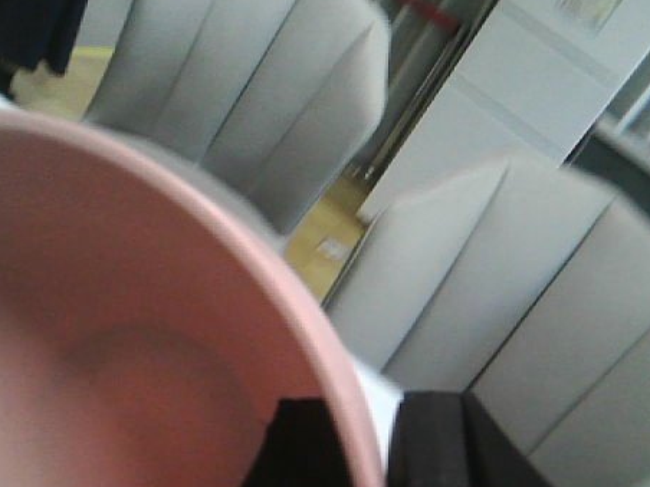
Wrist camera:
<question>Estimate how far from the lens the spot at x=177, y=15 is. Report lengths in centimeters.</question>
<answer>Approximately 131 cm.</answer>
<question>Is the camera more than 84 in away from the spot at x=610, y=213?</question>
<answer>No.</answer>
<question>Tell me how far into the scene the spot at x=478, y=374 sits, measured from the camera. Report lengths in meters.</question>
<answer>Approximately 0.97 m.</answer>
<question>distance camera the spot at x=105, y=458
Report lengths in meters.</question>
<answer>Approximately 0.16 m.</answer>
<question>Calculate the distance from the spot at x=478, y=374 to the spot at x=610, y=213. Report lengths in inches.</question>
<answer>Approximately 11 in.</answer>
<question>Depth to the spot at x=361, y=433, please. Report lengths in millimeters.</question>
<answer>Approximately 92 mm.</answer>
